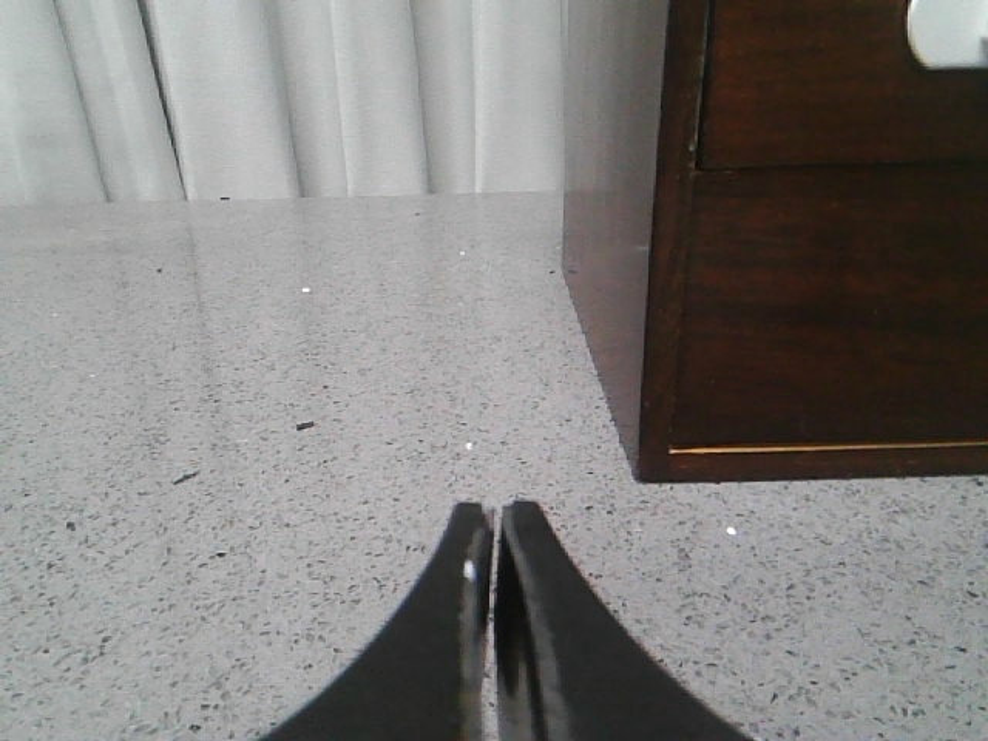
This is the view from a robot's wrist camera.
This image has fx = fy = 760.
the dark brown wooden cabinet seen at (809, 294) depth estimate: 25.4 cm
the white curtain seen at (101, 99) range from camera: 68.5 cm
